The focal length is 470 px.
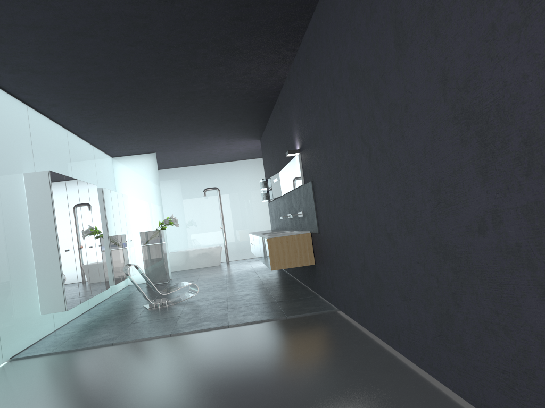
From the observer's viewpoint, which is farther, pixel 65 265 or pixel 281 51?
pixel 65 265

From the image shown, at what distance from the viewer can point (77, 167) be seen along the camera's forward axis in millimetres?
10270

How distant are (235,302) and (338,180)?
143 inches

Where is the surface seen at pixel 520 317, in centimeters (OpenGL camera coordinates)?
(125, -52, -238)

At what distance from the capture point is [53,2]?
470 cm

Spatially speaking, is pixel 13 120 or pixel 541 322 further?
pixel 13 120

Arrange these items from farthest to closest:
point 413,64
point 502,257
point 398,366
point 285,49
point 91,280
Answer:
point 91,280 > point 285,49 > point 398,366 > point 413,64 > point 502,257

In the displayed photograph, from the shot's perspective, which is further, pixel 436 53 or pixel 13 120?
pixel 13 120

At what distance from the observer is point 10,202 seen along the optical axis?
266 inches

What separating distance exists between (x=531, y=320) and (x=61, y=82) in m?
6.89

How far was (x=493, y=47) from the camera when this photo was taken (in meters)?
2.31

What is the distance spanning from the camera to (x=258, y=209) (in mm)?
18022

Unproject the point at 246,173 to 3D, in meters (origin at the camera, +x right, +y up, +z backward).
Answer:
(-0.99, 1.56, -18.01)

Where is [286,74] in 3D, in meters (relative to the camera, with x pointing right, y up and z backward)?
(0.23, 2.39, -8.06)

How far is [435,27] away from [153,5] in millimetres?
3330

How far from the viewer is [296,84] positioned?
7452mm

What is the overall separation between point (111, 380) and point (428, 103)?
3857 millimetres

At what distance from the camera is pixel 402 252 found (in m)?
3.86

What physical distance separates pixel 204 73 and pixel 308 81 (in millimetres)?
1841

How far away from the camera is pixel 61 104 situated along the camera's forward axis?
8.08 meters

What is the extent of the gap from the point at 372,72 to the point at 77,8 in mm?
3136

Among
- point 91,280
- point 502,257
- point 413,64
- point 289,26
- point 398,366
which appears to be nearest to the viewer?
point 502,257

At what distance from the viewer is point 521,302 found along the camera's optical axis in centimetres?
235
